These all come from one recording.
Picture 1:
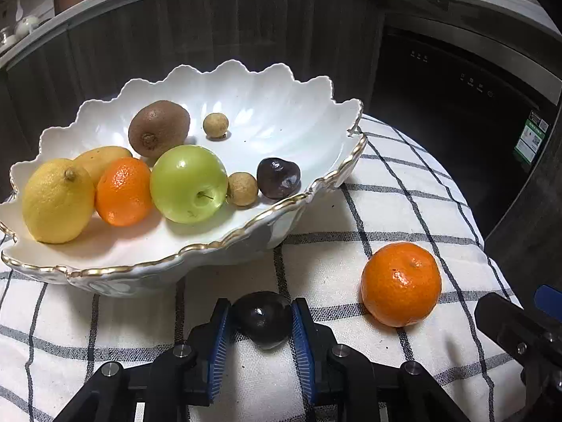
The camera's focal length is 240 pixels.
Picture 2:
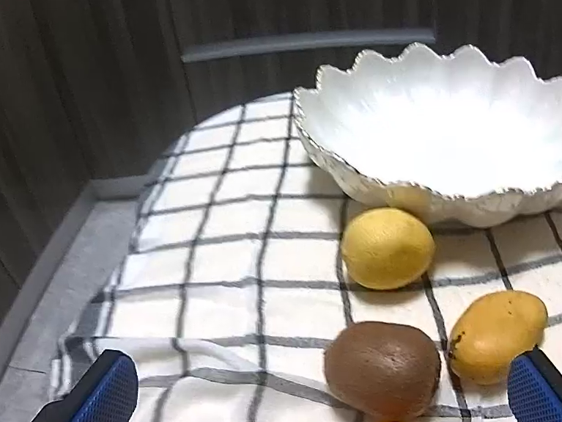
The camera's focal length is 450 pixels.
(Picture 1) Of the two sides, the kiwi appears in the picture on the left.
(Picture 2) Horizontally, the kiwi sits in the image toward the right.
